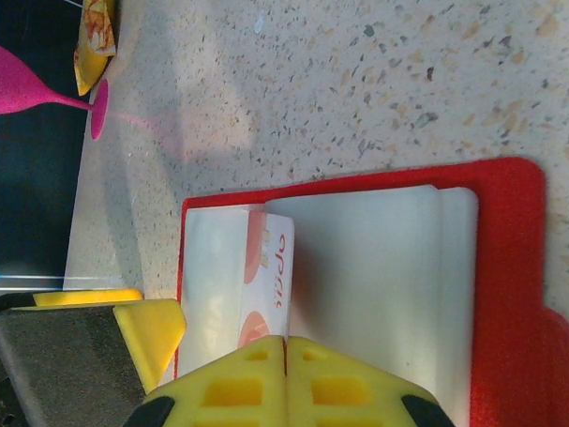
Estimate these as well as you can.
Query: How far away from the viewer does point (x=314, y=261) sit? Reply in plain English.
Result: 113 mm from the camera.
Query: Which is closer to the camera if you compare point (x=417, y=355) and point (x=211, y=317)? Reply in plain English.
Result: The nearer one is point (x=417, y=355).
Query: Tell me the distance from the viewpoint to point (x=325, y=380). Reply in plain English.
Result: Estimated at 70 mm.
Query: What's the 3D distance point (x=482, y=204) to point (x=417, y=355)? Reply in plain English.
Result: Around 38 mm.
Query: Point (x=482, y=204) is how far from the camera? Reply in plain English.
Result: That's 78 mm.
Query: Can you see whether point (x=147, y=59) or point (x=461, y=34) is farther from the camera? Reply in plain English.
Result: My answer is point (x=147, y=59).
Query: Give me the direct distance from point (x=314, y=261) to point (x=211, y=317). Reply in plain English.
Result: Approximately 75 mm.
